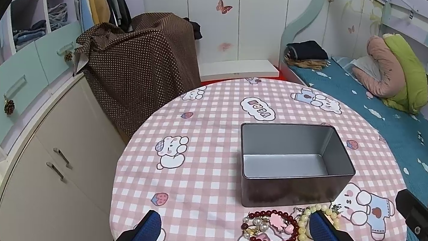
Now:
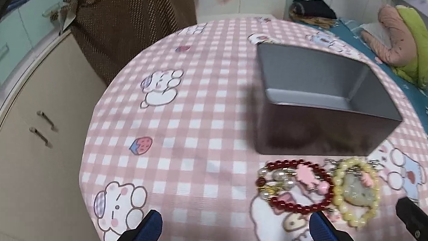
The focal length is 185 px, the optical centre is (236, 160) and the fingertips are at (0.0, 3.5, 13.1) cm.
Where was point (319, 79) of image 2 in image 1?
[293, 143]
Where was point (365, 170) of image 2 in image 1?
[326, 213]
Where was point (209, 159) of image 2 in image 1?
[209, 211]
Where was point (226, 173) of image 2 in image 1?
[220, 220]
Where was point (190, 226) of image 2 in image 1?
out of view
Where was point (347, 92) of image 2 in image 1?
[319, 150]
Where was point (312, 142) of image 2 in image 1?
[284, 196]
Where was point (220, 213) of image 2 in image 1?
out of view
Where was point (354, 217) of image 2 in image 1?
out of view
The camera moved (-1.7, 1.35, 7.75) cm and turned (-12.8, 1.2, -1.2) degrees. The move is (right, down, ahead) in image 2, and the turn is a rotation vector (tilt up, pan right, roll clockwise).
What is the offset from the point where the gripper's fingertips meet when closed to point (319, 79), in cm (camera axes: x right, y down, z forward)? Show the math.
Match in image 1: (293, 143)
Lens distortion: too large to triangulate
Estimated depth ≈ 19.5 cm
Right of the camera ≈ 10.3 cm
Down from the camera ≈ -10.0 cm
From the fingertips = (right, down, depth) - fingertips = (10.3, -10.0, 19.5) - (0.0, 3.5, 13.1) = (10.3, -13.5, 6.4) cm
Would closing now pinch that exact spot? no
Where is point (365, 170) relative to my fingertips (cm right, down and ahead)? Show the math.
Match in image 1: (326, 213)
Lens distortion: too large to triangulate
Estimated depth ≈ 16.0 cm
Right of the camera ≈ 13.6 cm
Down from the camera ≈ 1.1 cm
From the fingertips = (right, down, depth) - fingertips = (13.6, 1.1, 16.0) - (0.0, 3.5, 13.1) = (13.6, -2.4, 2.9) cm
Would closing now pinch that exact spot? no
